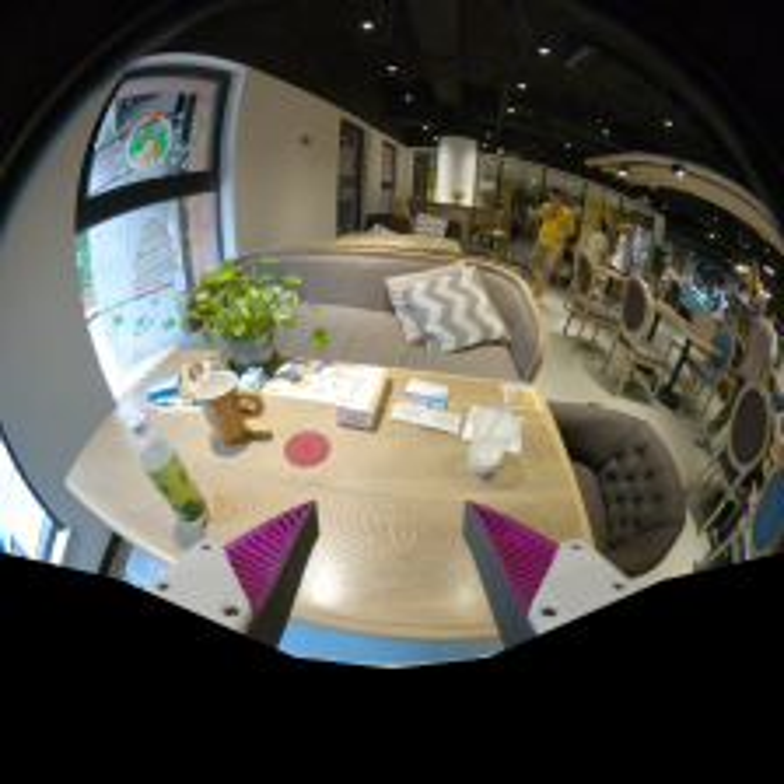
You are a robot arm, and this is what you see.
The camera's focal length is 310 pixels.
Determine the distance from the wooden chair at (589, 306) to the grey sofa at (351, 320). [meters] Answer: Approx. 2.261 metres
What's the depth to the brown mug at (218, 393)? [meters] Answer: Approx. 0.547 metres
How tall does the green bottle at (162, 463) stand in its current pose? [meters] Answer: Approx. 0.215 metres
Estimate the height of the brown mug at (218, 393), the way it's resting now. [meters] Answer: Approx. 0.124 metres
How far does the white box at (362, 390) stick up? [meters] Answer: Approx. 0.050 metres
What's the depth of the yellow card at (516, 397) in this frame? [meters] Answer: Approx. 0.739 metres
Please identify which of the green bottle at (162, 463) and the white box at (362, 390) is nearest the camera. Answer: The green bottle
